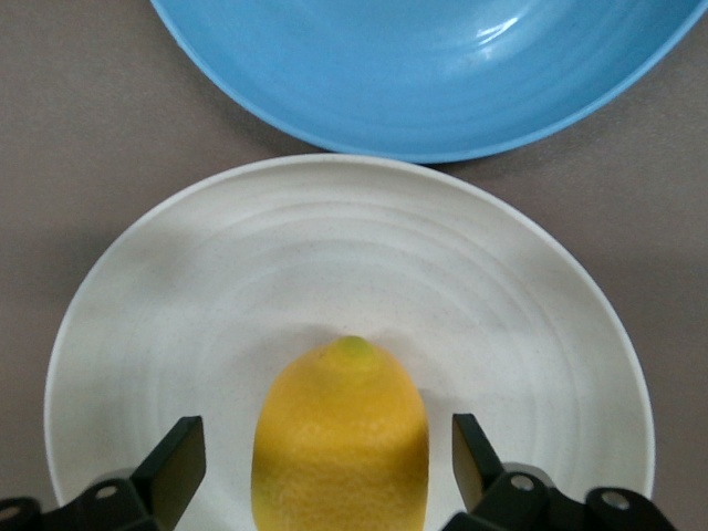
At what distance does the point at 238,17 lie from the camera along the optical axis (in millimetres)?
148

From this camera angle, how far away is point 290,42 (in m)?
0.151

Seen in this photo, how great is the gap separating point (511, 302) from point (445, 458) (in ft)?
0.230

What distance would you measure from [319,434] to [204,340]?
0.223 ft

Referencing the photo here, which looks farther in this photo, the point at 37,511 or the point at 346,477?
the point at 346,477

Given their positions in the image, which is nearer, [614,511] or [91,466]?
[614,511]

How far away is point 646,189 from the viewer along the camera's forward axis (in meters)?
0.157

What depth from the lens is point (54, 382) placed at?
0.507 feet

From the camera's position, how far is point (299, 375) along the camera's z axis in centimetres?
15.0

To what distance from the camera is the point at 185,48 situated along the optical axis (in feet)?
0.444

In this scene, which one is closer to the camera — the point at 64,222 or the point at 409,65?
the point at 409,65

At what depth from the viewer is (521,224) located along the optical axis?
0.440ft

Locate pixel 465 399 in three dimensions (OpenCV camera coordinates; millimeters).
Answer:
(43, 52, 168)

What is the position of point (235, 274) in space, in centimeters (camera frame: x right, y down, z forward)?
(-4.7, 0.3, 16.6)

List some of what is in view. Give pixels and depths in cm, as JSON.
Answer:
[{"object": "empty blue plate", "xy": [444, 65], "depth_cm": 15.0}, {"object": "yellow lemon", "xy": [340, 437], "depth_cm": 13.3}]

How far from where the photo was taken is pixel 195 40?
5.50 inches

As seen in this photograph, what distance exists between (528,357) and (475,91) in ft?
0.326

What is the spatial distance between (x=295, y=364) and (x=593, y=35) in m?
0.152
